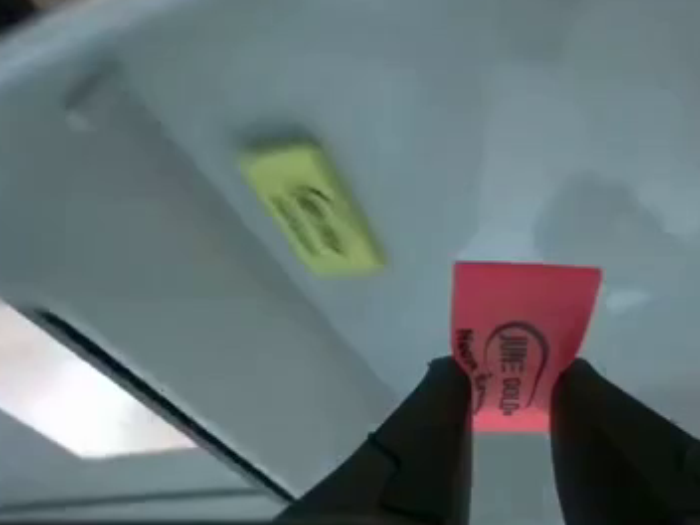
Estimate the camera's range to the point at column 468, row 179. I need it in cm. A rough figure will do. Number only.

16

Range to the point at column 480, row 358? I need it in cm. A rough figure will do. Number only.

10

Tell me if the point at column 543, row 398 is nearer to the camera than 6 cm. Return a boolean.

false

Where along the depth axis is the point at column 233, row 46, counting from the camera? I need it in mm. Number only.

153

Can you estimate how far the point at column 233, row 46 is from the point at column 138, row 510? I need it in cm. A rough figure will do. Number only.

30

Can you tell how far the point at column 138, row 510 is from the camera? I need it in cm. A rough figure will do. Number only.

37

